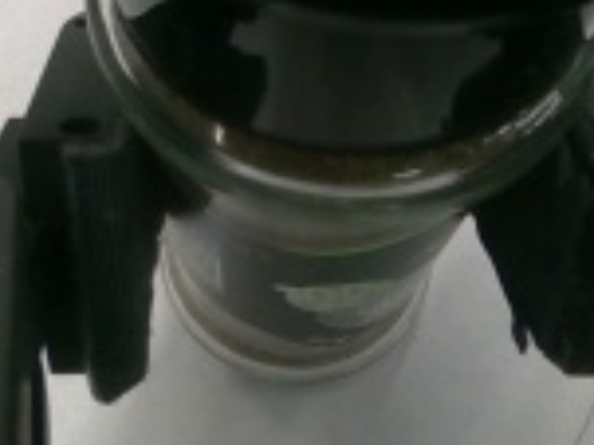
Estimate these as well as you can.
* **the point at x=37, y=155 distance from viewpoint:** 2.4 in
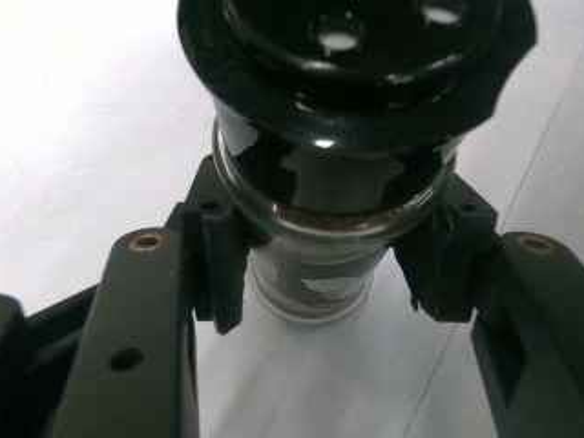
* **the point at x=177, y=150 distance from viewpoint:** 6.4 in
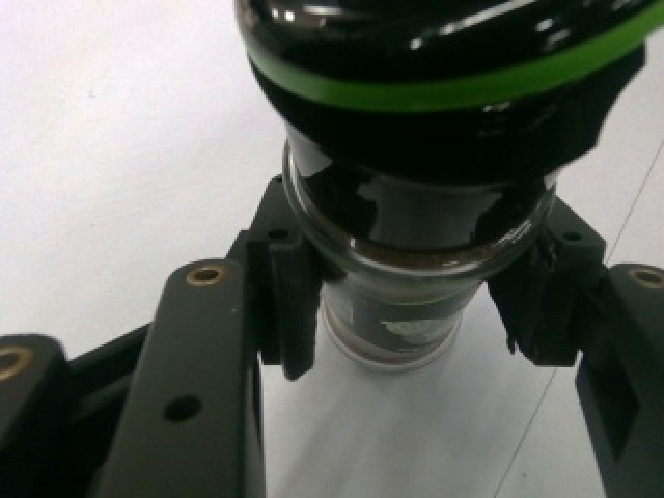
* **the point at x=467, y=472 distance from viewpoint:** 4.6 in
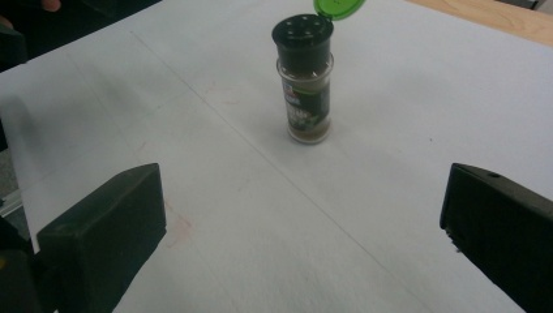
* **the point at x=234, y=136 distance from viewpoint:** 11.0 in
